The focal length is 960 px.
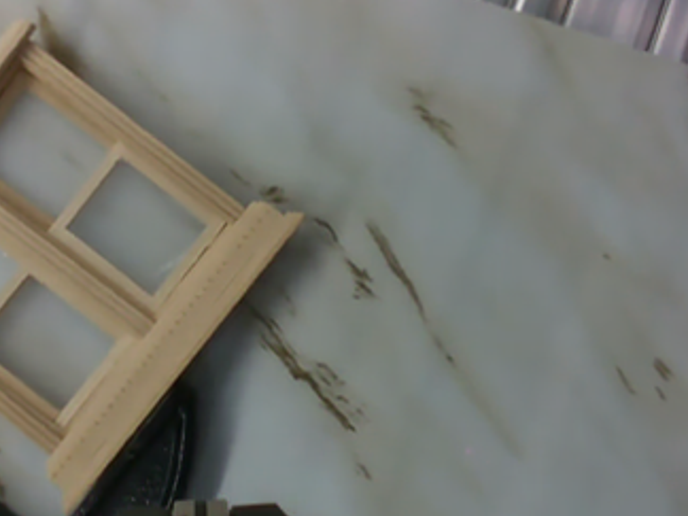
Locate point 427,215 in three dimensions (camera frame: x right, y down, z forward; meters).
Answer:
(0.037, -0.019, 0.431)

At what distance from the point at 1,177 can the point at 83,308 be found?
69mm

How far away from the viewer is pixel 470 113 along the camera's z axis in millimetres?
431

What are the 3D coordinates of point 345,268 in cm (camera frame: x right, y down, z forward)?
(0.0, 0.5, 42.7)

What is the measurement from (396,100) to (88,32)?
0.139 meters

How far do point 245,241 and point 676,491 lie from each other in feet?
0.719

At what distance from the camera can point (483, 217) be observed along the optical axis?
433 mm

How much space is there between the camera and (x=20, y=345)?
41.0 centimetres

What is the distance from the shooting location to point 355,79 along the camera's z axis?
425 mm

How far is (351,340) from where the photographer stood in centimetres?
42.9

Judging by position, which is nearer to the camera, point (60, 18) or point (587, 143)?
point (60, 18)

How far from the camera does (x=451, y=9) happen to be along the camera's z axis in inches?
16.88

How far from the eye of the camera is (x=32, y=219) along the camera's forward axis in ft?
1.336

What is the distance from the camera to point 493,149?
43.3 centimetres

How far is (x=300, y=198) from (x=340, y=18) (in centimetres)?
8.1

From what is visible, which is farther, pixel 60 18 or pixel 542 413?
pixel 542 413

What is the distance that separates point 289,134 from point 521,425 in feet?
0.537

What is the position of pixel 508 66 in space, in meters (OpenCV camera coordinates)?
(0.071, -0.083, 0.432)

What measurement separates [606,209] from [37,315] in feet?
0.833

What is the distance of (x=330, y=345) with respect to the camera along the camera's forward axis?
428 mm
